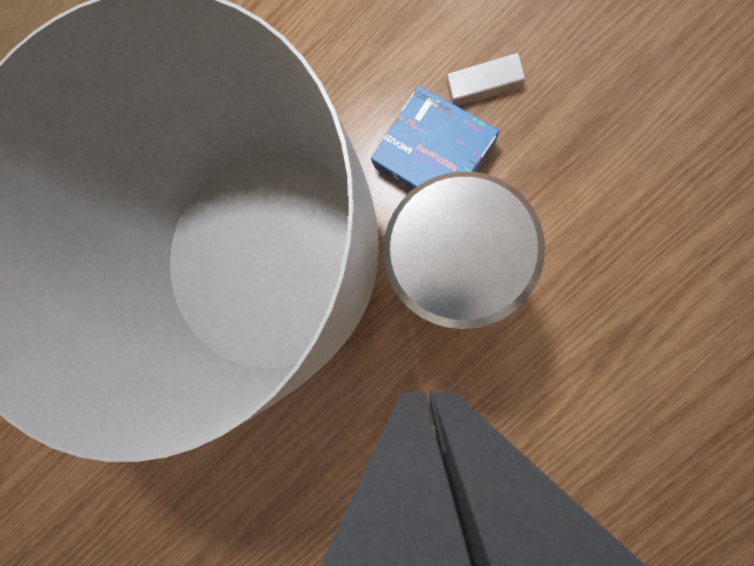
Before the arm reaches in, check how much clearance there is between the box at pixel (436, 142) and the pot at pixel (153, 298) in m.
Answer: Approx. 0.019 m.
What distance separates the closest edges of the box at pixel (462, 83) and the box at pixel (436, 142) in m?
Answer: Approx. 0.007 m.
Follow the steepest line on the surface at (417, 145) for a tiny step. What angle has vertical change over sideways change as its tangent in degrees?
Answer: Approx. 0°.
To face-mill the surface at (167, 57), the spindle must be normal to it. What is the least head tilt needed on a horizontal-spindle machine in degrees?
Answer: Approx. 2°.
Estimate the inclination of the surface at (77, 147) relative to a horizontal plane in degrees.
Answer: Approx. 87°.
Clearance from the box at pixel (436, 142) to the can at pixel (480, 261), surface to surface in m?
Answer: Approx. 0.006 m.
